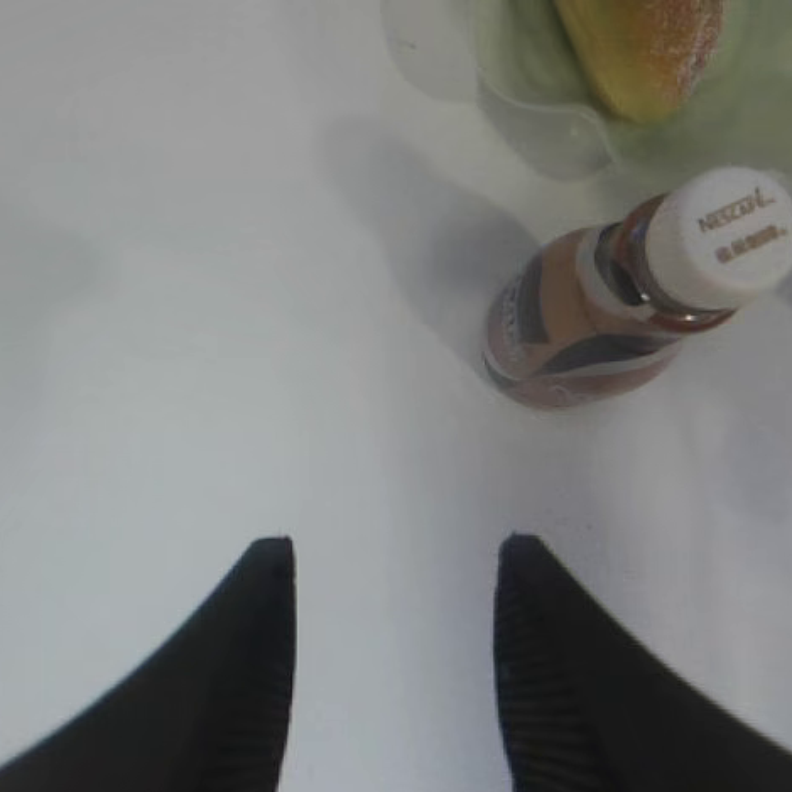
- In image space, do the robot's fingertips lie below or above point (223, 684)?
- above
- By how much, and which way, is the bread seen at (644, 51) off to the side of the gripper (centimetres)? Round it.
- right by 10 cm
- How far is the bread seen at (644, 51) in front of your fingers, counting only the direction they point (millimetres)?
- 246 mm
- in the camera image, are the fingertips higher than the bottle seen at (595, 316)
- no
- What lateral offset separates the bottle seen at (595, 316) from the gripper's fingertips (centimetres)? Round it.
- right by 6 cm
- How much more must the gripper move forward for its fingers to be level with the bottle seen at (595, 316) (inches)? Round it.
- 5 in
